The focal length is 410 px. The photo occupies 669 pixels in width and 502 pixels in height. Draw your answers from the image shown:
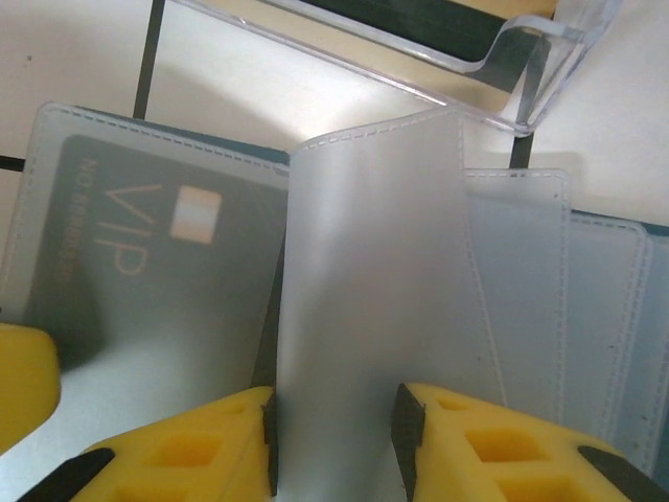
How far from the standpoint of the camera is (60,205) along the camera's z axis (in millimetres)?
101

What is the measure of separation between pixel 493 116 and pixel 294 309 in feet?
0.200

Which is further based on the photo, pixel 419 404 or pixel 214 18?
pixel 214 18

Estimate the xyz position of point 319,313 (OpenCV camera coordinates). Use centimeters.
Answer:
(-0.3, 1.2, 8.6)

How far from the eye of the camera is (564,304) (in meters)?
0.082

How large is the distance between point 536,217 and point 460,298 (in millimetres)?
23

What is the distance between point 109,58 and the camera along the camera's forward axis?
0.115 meters

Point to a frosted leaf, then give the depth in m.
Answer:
(366, 294), 0.085 m

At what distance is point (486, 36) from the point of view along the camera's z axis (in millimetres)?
77

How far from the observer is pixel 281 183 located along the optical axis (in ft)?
0.308

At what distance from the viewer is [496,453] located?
0.071m

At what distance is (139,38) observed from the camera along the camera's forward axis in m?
0.113

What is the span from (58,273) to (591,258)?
4.75 inches

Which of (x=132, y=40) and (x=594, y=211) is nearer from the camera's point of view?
(x=594, y=211)

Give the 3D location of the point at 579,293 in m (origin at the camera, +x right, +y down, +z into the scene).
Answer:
(0.049, 0.008, 0.082)

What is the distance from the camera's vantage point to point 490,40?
78 millimetres
